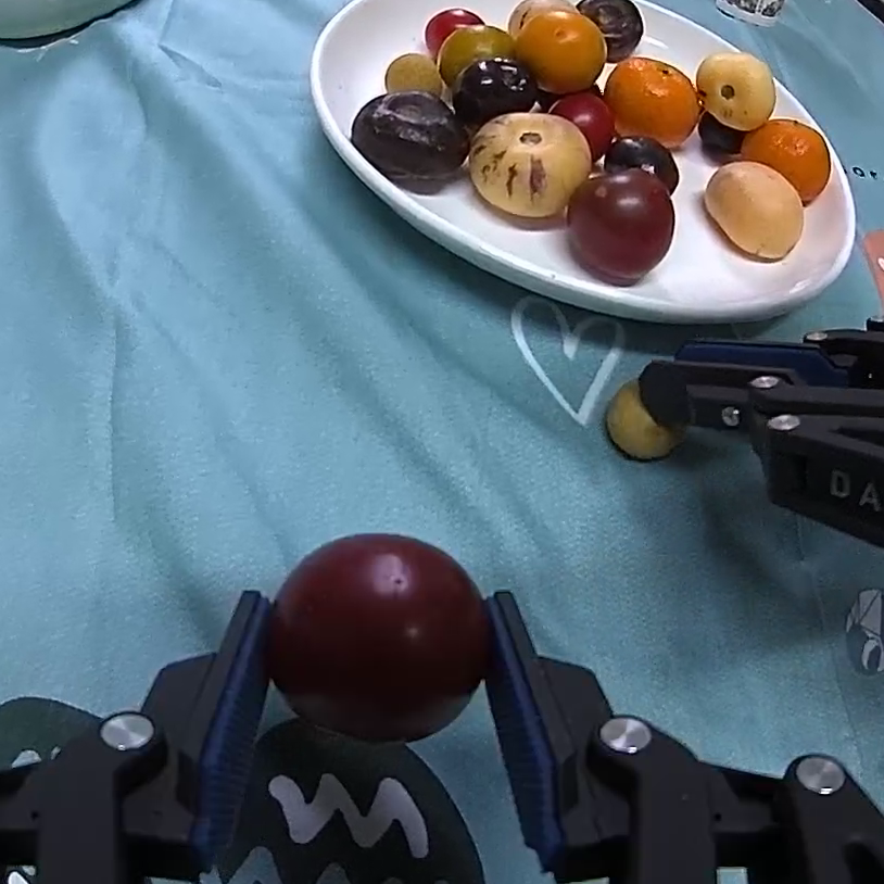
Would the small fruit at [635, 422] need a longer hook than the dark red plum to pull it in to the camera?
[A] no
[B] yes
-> [B] yes
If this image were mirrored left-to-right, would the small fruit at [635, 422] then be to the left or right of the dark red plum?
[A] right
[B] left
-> [B] left
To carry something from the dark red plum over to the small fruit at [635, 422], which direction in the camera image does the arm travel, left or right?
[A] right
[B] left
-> [A] right
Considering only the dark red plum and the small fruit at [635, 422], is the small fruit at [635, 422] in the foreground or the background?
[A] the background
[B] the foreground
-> [A] the background
